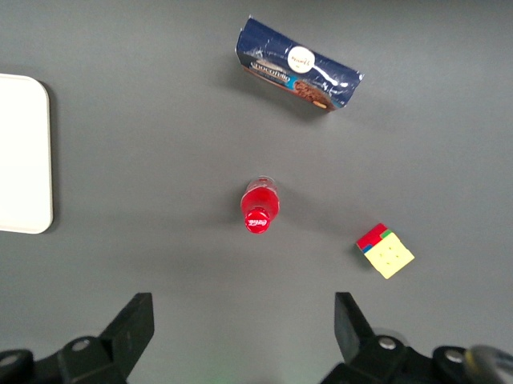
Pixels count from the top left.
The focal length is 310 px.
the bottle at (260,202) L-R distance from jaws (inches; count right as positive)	0.4
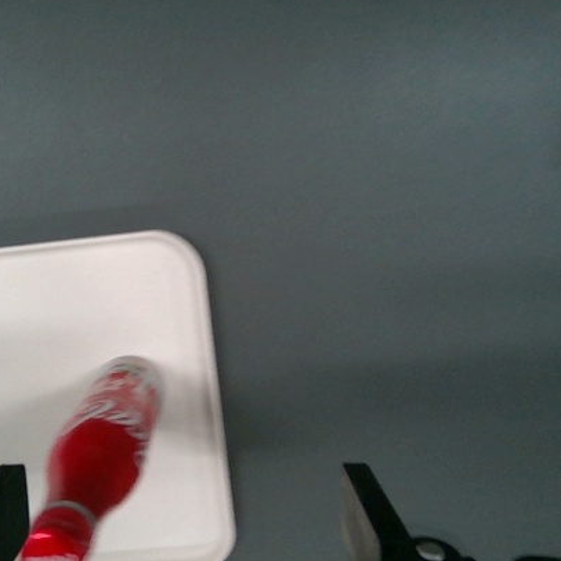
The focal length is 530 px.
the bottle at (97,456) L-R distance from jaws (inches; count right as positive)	-1.8
